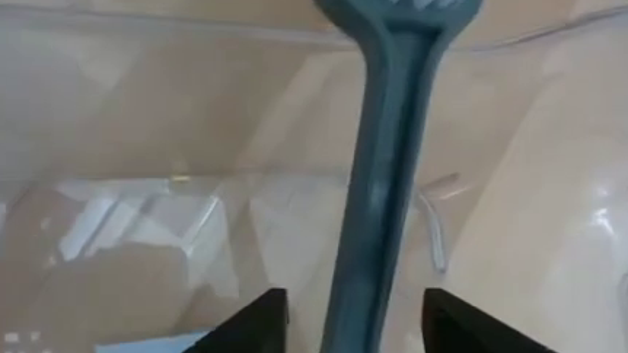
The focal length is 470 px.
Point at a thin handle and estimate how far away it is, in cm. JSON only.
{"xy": [404, 56], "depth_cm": 9.4}
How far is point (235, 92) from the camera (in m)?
0.174
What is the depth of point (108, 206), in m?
0.154
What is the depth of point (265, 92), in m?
0.178
